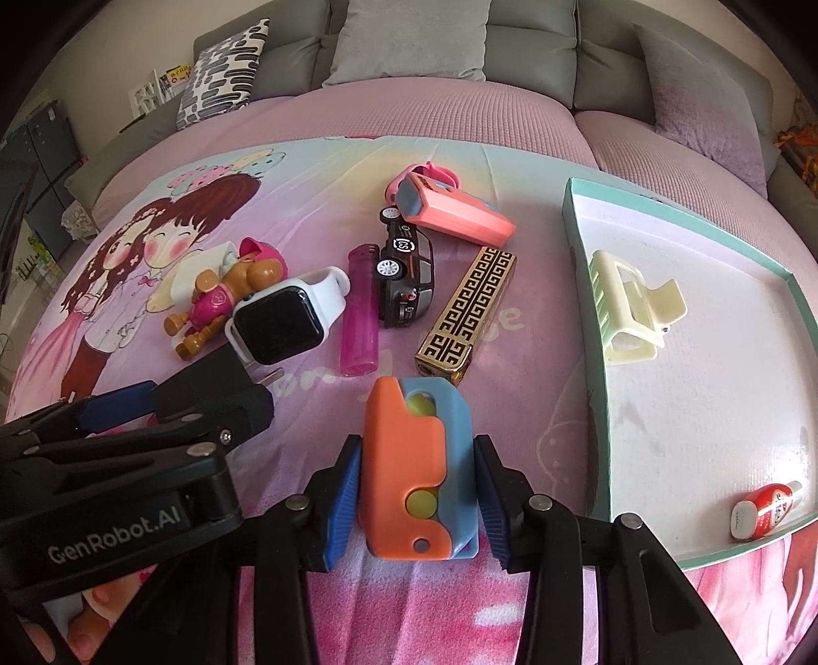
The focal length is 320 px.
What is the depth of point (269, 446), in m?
0.129
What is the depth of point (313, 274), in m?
0.150
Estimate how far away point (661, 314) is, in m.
0.118
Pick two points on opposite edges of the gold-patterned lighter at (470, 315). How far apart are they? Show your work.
Physical size ≈ 2.1 cm
Opposite edges: (447, 303), (486, 325)
Size in pixels = √((486 − 447)² + (325 − 303)²) = 45 px
